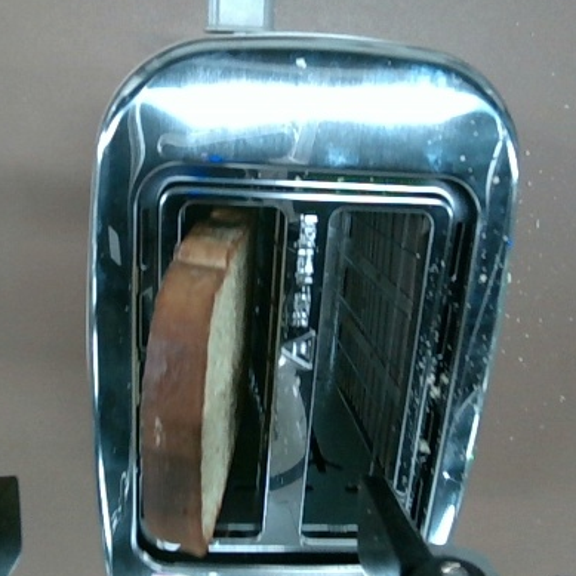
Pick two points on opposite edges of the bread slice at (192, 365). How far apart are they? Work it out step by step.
Actual size ~ 10.8 cm
Opposite edges: (176, 544), (205, 223)
Size in pixels = sqrt((205 - 176)**2 + (544 - 223)**2) = 322 px
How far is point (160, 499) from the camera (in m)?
0.172
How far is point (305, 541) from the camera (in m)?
0.238
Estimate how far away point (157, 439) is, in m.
0.166
